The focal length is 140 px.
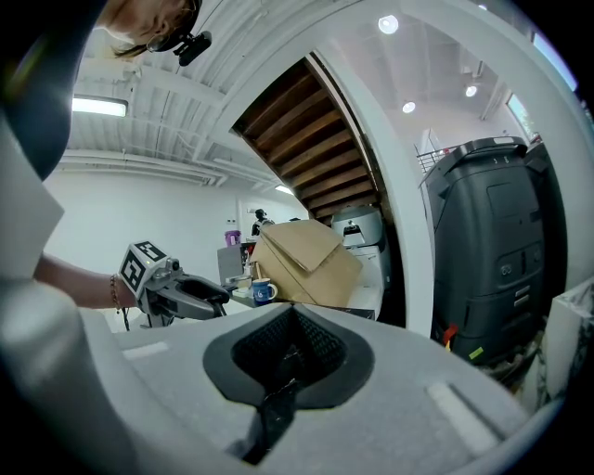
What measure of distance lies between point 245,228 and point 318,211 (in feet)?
5.25

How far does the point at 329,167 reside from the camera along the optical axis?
1801 millimetres

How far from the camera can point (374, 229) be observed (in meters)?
1.23

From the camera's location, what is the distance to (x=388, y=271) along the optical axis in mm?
1145

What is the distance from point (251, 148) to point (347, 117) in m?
1.42

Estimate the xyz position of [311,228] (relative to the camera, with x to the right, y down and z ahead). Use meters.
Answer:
(0.082, -0.037, 0.765)

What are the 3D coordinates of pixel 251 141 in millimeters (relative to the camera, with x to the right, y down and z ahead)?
(-625, -1320, 1707)

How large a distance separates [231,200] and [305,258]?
9.278 feet

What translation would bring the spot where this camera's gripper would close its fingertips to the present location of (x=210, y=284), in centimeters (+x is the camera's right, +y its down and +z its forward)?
(-16.7, 4.6, 14.2)

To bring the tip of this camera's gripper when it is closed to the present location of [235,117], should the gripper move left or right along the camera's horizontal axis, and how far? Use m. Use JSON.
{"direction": "left", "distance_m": 0.708}

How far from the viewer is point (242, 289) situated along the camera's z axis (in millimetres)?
656

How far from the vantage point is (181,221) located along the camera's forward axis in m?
2.03

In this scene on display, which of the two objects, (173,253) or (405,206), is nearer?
(405,206)

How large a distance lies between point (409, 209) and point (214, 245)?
2.79 m

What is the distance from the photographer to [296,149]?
1737 millimetres

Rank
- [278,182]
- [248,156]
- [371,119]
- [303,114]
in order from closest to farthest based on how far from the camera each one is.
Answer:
[371,119] → [303,114] → [248,156] → [278,182]

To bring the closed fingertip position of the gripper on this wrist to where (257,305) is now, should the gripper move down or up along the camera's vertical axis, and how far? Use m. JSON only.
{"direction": "down", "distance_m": 0.225}

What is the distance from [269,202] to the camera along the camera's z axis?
3536 mm

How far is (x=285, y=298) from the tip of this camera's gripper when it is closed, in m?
0.49

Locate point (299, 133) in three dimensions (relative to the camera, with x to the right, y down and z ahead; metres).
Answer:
(0.035, -1.297, 1.548)

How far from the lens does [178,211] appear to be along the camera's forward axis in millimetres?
2005

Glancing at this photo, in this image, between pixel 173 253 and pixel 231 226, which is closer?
pixel 173 253

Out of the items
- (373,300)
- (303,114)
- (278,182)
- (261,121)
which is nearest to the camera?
(373,300)

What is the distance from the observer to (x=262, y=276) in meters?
0.60

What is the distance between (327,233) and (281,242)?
399 mm

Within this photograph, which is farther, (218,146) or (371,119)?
(218,146)

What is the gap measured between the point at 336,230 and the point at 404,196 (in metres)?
0.97
